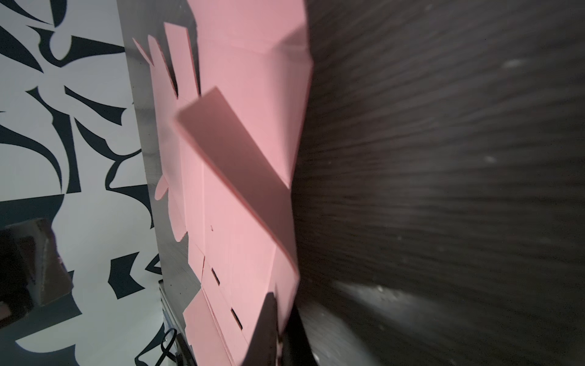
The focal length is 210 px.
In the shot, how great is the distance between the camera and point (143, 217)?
1.834ft

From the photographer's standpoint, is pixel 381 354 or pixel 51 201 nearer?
pixel 381 354

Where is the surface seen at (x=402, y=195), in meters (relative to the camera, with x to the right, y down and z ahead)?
(0.039, 0.003, 0.065)

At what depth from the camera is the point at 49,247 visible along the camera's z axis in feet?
0.458

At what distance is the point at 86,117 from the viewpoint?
488 millimetres

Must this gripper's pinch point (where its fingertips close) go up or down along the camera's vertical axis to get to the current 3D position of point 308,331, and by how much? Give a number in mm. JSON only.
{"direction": "down", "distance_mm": 23}

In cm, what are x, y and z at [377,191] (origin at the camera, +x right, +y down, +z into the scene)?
(3.4, 0.2, 7.1)

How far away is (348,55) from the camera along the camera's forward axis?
0.231ft

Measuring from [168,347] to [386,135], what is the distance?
1.541 feet

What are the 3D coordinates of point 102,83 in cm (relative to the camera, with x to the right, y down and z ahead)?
(-43.3, -23.3, 50.3)

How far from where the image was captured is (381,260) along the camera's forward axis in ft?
0.240

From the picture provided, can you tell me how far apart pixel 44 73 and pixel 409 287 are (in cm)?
71.7

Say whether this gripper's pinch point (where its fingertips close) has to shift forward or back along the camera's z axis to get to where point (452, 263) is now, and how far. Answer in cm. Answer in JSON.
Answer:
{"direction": "back", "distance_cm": 3.7}

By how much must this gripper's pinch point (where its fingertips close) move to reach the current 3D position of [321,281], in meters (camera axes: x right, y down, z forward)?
(0.021, -0.008, 0.002)

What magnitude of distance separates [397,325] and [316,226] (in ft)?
0.144

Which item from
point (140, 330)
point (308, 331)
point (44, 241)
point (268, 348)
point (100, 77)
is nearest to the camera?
point (268, 348)

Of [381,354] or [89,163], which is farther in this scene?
[89,163]

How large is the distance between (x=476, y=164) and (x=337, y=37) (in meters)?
0.056

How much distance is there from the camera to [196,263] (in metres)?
0.246

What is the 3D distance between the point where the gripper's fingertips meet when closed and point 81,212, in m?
0.610

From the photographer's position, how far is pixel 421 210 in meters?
0.061

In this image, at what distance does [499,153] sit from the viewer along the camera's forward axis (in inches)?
1.87

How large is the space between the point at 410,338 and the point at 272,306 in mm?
49

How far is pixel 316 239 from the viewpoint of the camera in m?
0.096

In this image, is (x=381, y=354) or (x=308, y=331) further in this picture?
(x=308, y=331)

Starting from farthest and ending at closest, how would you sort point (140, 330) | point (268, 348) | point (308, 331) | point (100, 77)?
point (140, 330) > point (100, 77) > point (308, 331) > point (268, 348)
